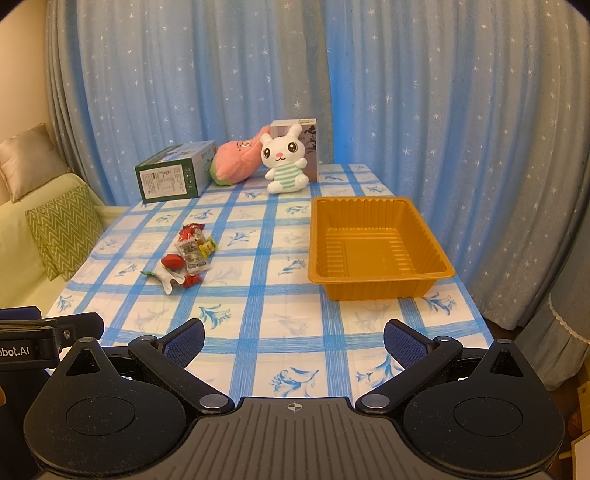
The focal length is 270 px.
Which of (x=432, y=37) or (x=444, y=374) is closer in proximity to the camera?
(x=444, y=374)

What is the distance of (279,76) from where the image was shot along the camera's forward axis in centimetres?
83.7

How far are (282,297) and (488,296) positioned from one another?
1.289 m

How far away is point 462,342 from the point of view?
32.9 centimetres

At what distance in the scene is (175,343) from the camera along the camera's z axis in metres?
0.095

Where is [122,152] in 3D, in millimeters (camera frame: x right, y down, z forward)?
(-927, -561, 1220)

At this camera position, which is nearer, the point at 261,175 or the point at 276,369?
the point at 276,369

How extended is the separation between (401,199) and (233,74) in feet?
2.630

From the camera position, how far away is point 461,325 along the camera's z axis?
355 millimetres

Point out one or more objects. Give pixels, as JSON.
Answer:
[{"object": "plain beige cushion", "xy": [27, 167]}]

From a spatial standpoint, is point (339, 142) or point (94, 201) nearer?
point (339, 142)

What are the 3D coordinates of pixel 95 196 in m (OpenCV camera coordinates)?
(-1.180, -0.350, 1.315)

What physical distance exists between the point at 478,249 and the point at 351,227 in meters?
0.846

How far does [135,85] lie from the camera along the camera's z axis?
0.972m

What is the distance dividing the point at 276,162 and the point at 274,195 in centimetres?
9.4

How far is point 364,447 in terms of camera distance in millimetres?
43

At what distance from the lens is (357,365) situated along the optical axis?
328mm

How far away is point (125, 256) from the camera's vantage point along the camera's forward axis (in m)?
0.565
